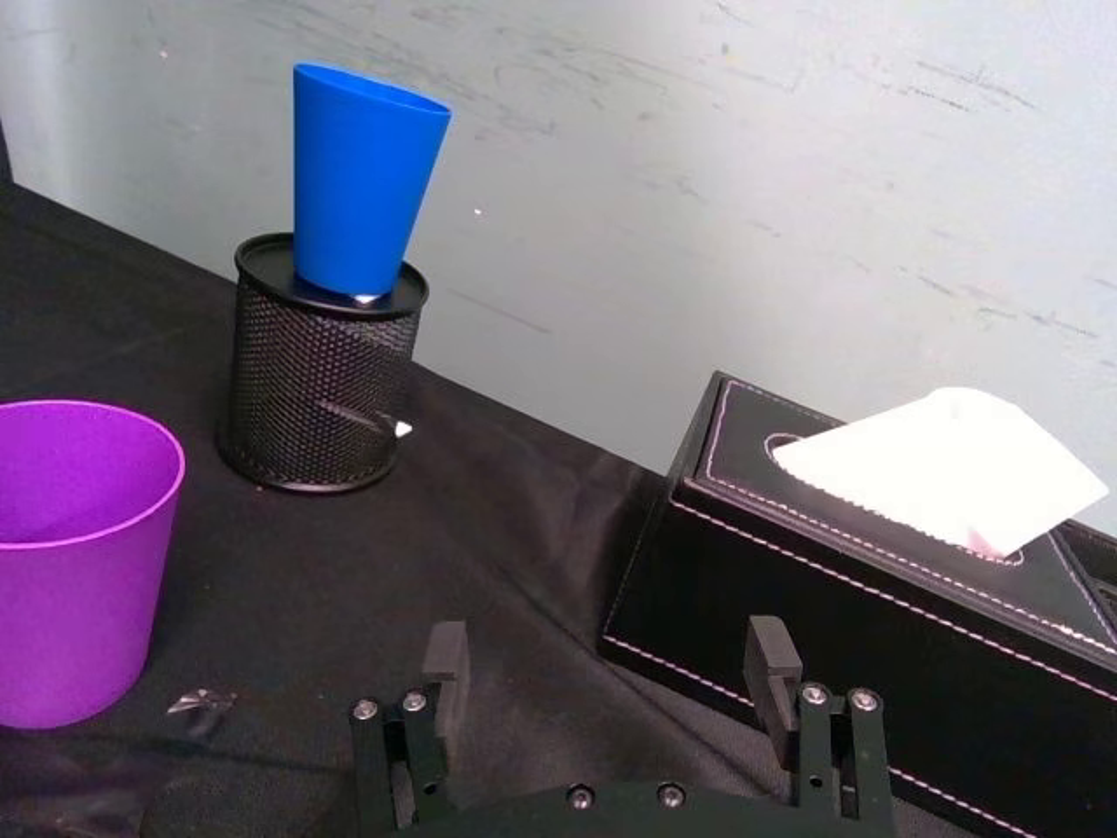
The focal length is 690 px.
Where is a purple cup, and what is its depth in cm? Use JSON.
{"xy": [91, 472], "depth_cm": 21.0}
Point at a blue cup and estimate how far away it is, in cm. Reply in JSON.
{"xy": [370, 135], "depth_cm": 25.8}
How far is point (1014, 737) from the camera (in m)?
0.251
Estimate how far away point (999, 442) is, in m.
0.270
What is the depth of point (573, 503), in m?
0.381
